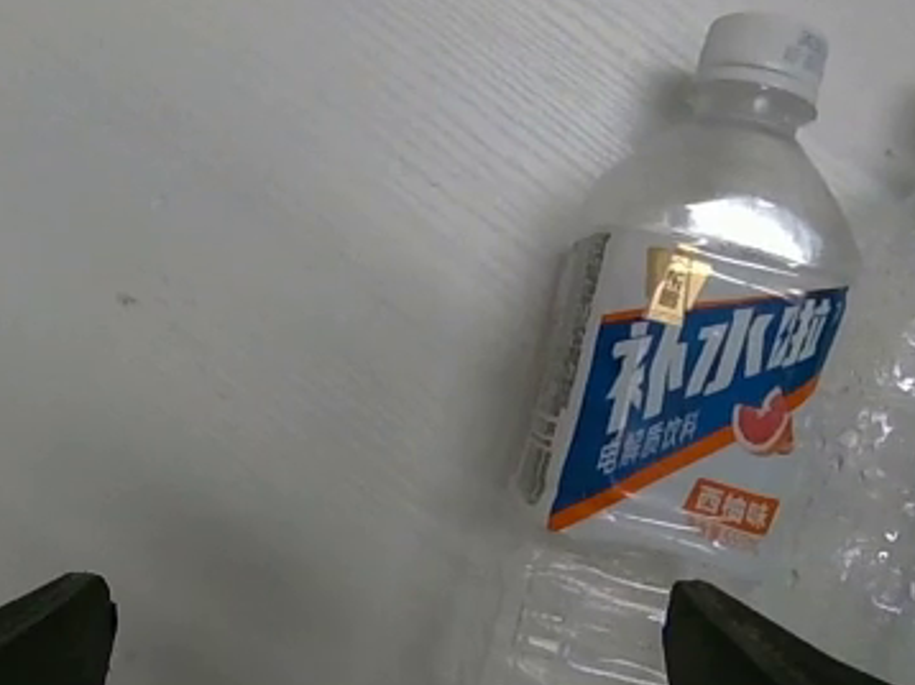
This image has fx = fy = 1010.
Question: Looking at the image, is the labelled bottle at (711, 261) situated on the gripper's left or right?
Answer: Right

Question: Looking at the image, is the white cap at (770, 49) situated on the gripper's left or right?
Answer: Right

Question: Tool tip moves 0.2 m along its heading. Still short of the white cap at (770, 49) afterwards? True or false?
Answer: False

